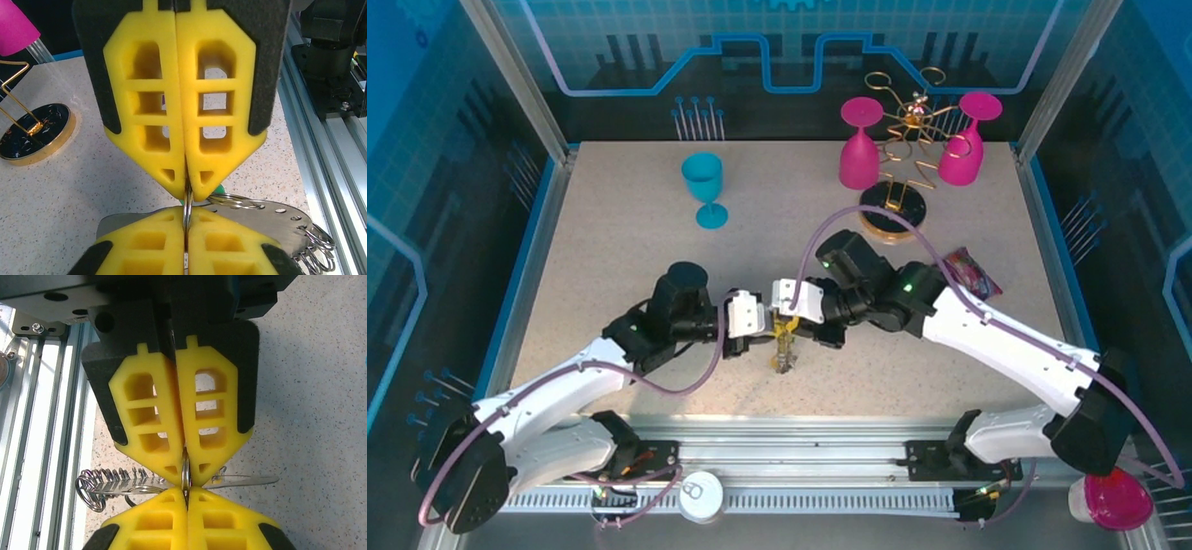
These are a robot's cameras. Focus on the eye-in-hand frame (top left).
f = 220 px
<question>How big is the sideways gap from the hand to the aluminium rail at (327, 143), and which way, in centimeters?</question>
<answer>That's 19.1 centimeters to the right.</answer>
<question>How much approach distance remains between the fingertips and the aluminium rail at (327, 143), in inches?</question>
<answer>That'd be 7.9 inches.</answer>
